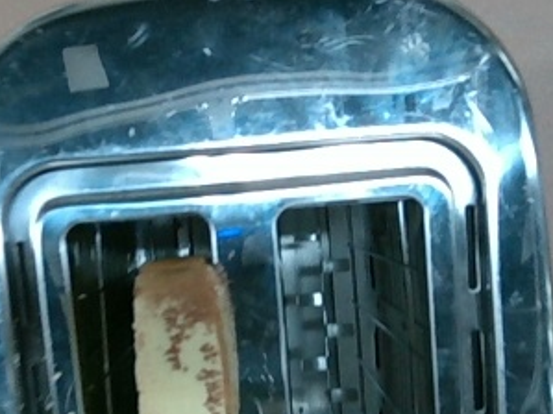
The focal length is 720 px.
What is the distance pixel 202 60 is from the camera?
0.173m

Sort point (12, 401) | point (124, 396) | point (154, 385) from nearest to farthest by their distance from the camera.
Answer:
point (154, 385) < point (12, 401) < point (124, 396)

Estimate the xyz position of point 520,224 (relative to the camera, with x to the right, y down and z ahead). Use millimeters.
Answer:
(59, 5, 177)

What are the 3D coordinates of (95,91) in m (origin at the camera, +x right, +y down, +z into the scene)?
(-0.043, -0.027, 0.172)

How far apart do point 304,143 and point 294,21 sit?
2.9cm

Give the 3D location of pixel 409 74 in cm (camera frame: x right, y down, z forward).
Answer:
(3.1, -3.1, 17.4)

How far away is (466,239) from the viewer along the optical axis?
180mm

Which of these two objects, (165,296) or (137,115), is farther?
(137,115)

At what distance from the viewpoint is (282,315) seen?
184 millimetres

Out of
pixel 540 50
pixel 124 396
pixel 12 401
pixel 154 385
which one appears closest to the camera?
pixel 154 385

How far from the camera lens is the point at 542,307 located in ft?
0.585

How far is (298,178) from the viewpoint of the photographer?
0.177m

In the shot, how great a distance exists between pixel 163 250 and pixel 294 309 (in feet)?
0.301

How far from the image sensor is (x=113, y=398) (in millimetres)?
188

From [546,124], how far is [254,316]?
230 millimetres

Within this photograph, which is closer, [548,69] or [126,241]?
[126,241]

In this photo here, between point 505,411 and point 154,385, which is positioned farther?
point 505,411

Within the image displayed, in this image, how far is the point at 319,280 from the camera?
0.911ft

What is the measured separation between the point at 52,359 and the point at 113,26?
8.3 centimetres

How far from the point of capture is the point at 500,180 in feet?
0.581

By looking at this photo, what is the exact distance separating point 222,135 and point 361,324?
0.124 m

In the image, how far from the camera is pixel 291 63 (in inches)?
6.82
